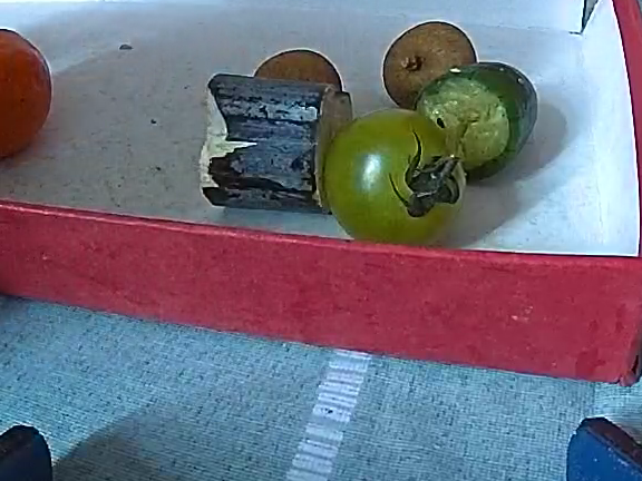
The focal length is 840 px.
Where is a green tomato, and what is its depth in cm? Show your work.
Position in the image: (396, 182)
Edges: (323, 176), (465, 176)
Apparent span = 465 - 323 = 142 px
True span: about 3.3 cm
Depth = focal length * true span / apparent span = 840 * 3.3 / 142 = 19.5 cm
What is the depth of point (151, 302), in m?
0.180
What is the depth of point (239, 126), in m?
0.199
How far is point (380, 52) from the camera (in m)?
0.290
